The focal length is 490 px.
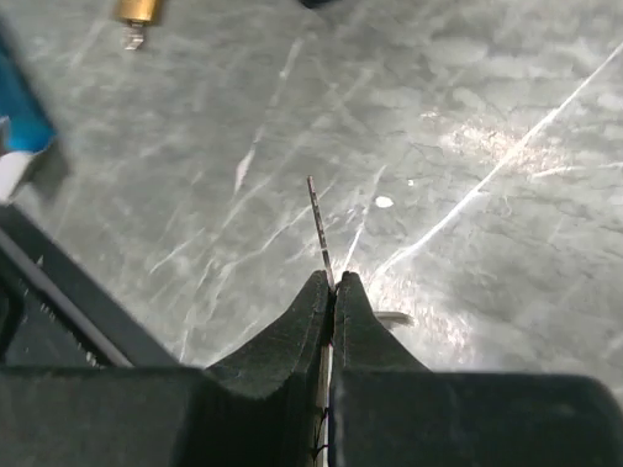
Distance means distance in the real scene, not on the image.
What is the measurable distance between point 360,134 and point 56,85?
27.6 centimetres

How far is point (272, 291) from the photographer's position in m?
0.251

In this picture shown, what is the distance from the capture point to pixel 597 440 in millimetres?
30

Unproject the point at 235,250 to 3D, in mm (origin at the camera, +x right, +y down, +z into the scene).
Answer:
(-41, 9, 267)

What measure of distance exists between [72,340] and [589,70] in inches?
13.53

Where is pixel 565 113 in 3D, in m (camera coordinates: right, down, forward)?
(0.097, -0.046, 0.177)

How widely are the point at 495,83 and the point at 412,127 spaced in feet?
0.129

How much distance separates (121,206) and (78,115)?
3.52 inches

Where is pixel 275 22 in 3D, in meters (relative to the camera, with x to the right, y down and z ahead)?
(-0.019, -0.115, 0.263)

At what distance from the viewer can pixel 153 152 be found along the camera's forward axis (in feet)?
1.022

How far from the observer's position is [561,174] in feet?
0.578

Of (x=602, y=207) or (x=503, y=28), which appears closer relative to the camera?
(x=602, y=207)

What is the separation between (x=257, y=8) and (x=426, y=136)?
0.432 feet

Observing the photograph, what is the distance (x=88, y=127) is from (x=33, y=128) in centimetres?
4.2

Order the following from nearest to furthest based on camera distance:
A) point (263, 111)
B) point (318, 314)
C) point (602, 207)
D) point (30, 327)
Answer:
point (318, 314) → point (602, 207) → point (263, 111) → point (30, 327)

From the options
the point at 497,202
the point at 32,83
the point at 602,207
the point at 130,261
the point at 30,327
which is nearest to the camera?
the point at 602,207

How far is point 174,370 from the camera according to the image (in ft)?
0.117

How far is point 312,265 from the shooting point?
9.36 inches

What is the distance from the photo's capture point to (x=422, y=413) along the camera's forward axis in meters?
0.032

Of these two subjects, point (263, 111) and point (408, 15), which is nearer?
point (408, 15)

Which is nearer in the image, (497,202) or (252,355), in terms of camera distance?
(252,355)

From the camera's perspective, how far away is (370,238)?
0.725 ft

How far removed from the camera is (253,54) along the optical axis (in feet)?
0.886
